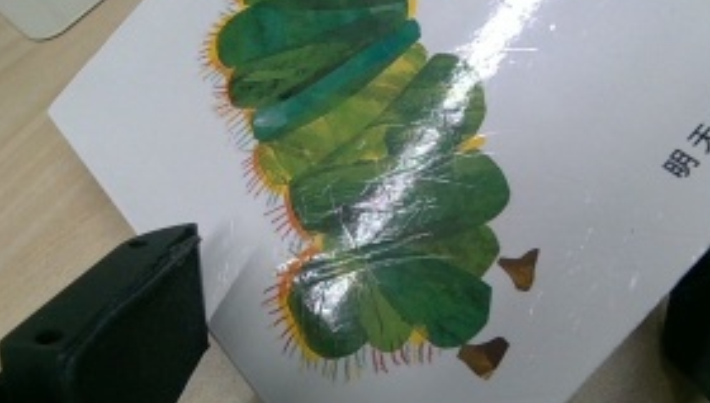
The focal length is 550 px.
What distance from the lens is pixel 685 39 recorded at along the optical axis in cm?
7.8

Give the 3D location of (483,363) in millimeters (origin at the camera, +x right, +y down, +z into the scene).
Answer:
(18, 23, 75)

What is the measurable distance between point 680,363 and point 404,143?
0.058 m

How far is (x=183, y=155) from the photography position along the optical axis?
10.7 cm

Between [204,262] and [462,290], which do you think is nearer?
[462,290]

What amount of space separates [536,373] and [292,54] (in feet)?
0.240

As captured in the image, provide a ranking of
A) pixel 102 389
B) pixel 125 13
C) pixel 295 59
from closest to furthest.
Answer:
pixel 102 389 < pixel 295 59 < pixel 125 13

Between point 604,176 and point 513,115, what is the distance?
1.6cm

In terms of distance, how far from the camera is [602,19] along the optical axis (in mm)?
85

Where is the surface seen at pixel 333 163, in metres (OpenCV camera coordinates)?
(-0.004, -0.007, 0.097)

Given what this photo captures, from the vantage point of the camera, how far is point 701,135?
73 mm

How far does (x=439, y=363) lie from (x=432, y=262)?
0.014m

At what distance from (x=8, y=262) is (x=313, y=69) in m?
0.091

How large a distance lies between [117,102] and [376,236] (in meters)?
0.074

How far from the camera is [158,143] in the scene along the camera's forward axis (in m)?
0.117

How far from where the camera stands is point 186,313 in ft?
0.276

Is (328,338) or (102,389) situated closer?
(102,389)

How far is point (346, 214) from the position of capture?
9.2 cm

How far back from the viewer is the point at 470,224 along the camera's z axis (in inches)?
2.94

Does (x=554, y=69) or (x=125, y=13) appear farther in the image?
(x=125, y=13)

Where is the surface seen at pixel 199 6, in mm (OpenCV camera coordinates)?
(-34, -43, 125)

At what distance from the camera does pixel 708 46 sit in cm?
7.6

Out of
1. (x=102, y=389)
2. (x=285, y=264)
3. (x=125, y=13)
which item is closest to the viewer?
(x=102, y=389)
